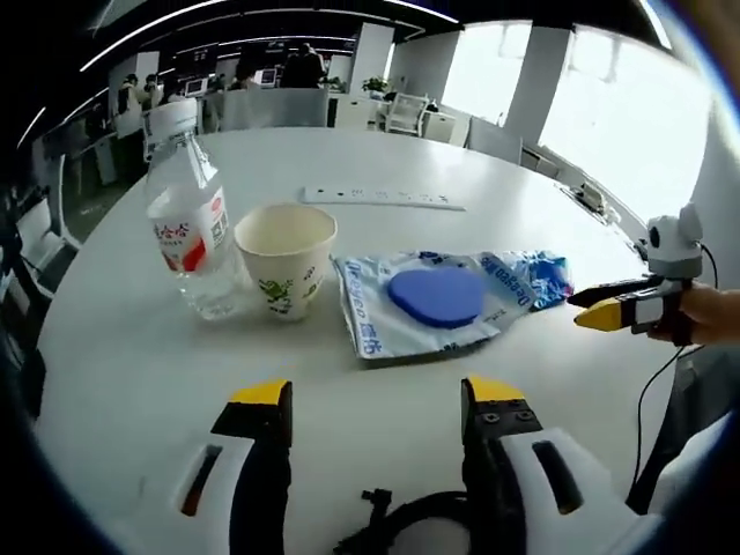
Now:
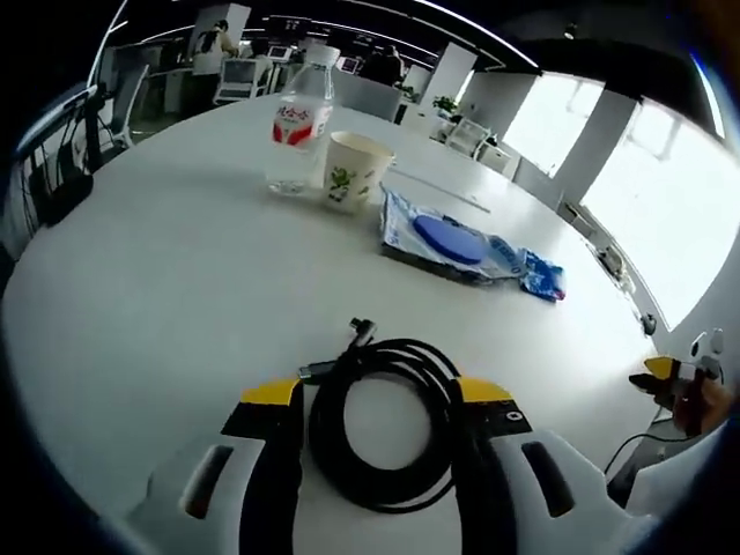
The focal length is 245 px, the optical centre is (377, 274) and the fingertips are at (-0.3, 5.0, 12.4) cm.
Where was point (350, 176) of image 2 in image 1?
[286, 286]
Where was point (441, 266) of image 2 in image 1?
[440, 352]
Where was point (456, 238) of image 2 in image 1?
[445, 291]
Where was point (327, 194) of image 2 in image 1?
[268, 306]
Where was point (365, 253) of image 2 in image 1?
[341, 373]
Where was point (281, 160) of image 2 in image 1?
[193, 283]
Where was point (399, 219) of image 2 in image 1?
[369, 299]
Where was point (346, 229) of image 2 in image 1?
[304, 344]
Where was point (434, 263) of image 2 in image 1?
[431, 353]
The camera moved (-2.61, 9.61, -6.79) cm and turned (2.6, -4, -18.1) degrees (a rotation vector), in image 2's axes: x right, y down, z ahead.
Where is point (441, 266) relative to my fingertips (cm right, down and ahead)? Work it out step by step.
Same point in image 1: (440, 352)
Lens distortion: small
Corrected for the turn = (440, 352) rotated by (-2.6, 4, 18.1) degrees = (429, 385)
Disparity in y = 385 − 266 = 119 px
Pixels from centre = 385 − 274 = 111 px
Depth = (focal length × move down − pixels from centre × move ahead) / disparity = (245 × 9.61 − 111 × (-6.79)) / 119 = (2354.45 − (-753.69)) / 119 = 3108.14 / 119 = 26.1 cm
Right of the camera ≈ 7.0 cm
Down from the camera ≈ -0.9 cm
From the fingertips = (right, down, depth) − fingertips = (7.0, -0.9, 26.1) − (-0.3, 5.0, 12.4) = (7.3, -5.9, 13.7) cm
Between the fingers? no
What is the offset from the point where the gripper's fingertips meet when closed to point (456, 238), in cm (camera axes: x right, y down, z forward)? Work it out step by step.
Same point in image 1: (445, 291)
Lens distortion: small
Corrected for the turn = (445, 291) rotated by (-2.6, 4, 18.1) degrees = (453, 326)
Disparity in y = 326 − 238 = 88 px
Pixels from centre = 326 − 274 = 52 px
Depth = (focal length × move down − pixels from centre × move ahead) / disparity = (245 × 9.61 − 52 × (-6.79)) / 88 = (2354.45 − (-353.08)) / 88 = 2707.53 / 88 = 30.8 cm
Right of the camera ≈ 10.4 cm
Down from the camera ≈ -4.7 cm
From the fingertips = (right, down, depth) − fingertips = (10.4, -4.7, 30.8) − (-0.3, 5.0, 12.4) = (10.7, -9.7, 18.4) cm
Between the fingers? no
